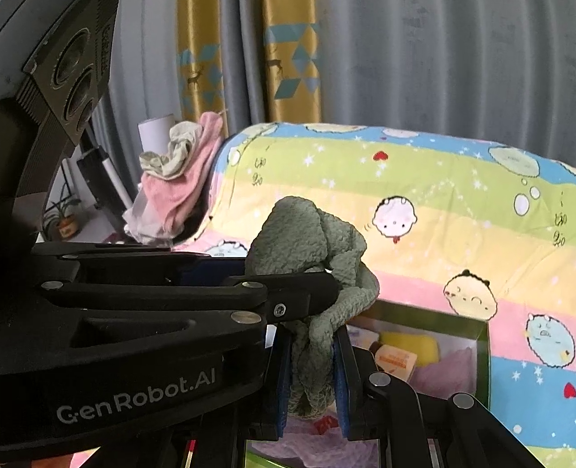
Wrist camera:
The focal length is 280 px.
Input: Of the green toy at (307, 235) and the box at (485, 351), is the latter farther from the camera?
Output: yes
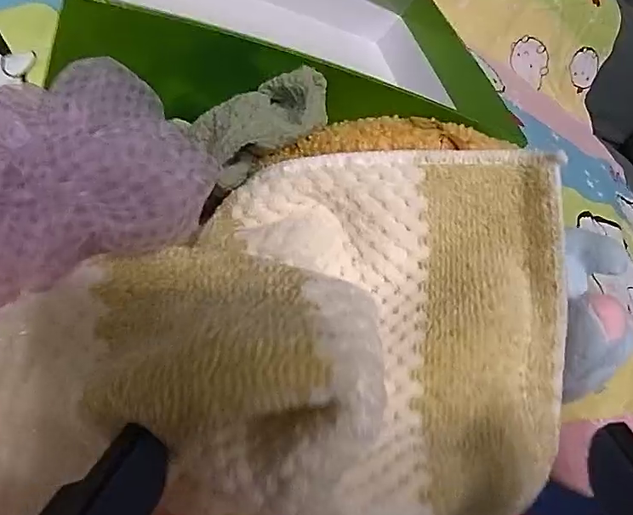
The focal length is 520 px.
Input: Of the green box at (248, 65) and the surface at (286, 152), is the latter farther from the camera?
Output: no
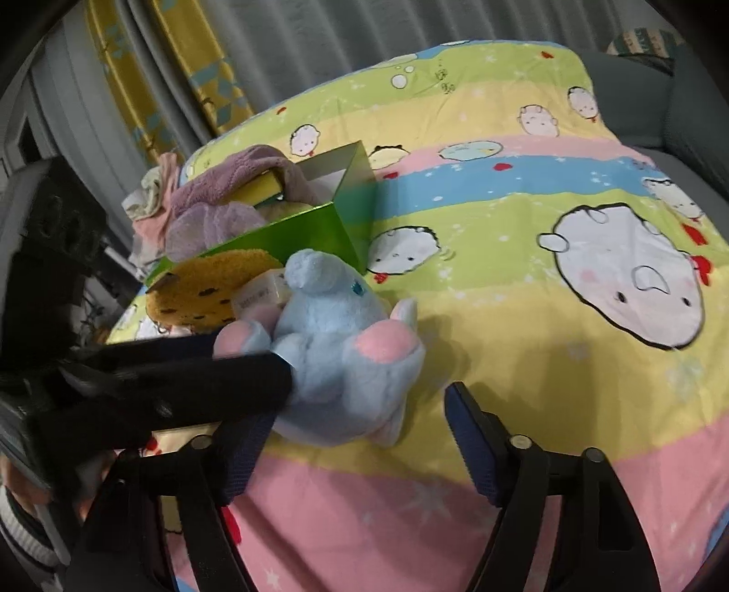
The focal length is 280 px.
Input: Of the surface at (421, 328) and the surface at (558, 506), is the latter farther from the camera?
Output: no
